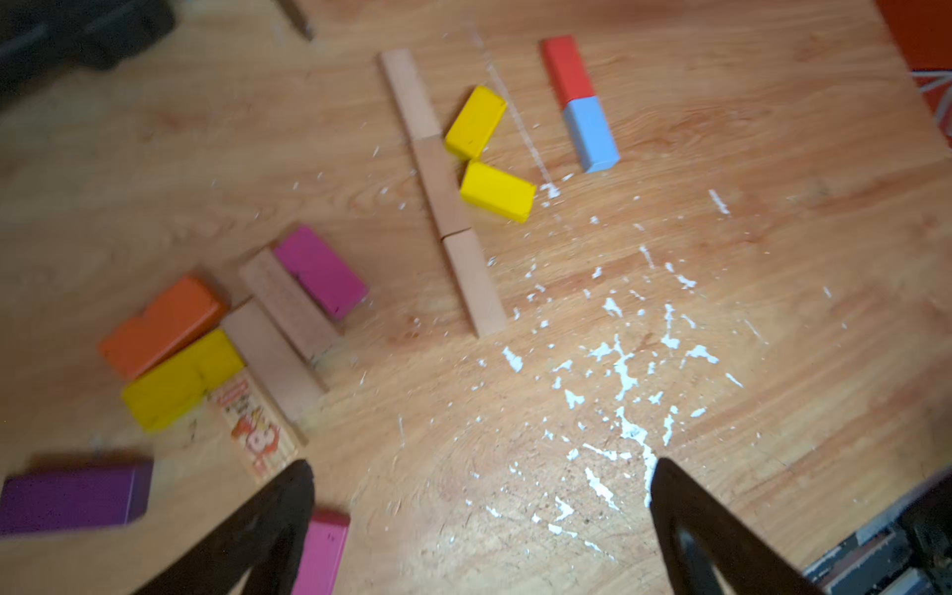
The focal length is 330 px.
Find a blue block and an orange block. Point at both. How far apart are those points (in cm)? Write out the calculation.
Blue block: pixel (583, 114), depth: about 29.6 cm
Orange block: pixel (186, 311), depth: about 20.7 cm
Gap across the image: about 31.6 cm
Depth gap = 29.6 - 20.7 = 8.9 cm
Distance = sqrt(gap across the image^2 + depth gap^2) = sqrt(31.6^2 + 8.9^2) = 32.8 cm
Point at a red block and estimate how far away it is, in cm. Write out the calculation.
Pixel: (560, 50)
Opposite edges: (554, 37), (577, 98)
Size in pixels = sqrt((577 - 554)^2 + (98 - 37)^2) = 65 px
Actual size: about 6.1 cm
Depth = focal length * actual size / size in pixels = 330 * 6.1 / 65 = 31.0 cm
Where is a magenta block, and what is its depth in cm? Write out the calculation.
Pixel: (328, 279)
Opposite edges: (288, 237), (353, 307)
Size in pixels = sqrt((353 - 288)^2 + (307 - 237)^2) = 96 px
Actual size: about 6.3 cm
Depth = focal length * actual size / size in pixels = 330 * 6.3 / 96 = 21.7 cm
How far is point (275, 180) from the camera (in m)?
0.246
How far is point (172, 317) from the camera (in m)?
0.205
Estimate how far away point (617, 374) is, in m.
0.270
